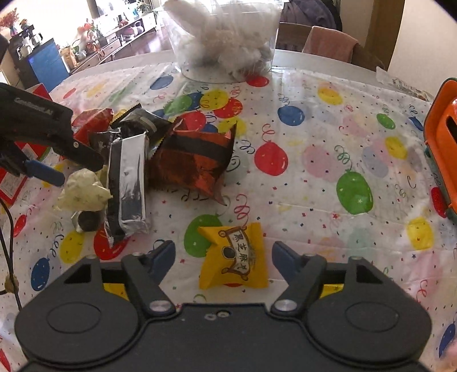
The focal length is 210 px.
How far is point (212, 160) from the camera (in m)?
0.18
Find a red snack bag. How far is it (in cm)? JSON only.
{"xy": [96, 120], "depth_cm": 23.7}
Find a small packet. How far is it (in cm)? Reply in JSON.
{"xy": [235, 255], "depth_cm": 15.5}
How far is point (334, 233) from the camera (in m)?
0.18
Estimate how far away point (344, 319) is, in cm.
4.5
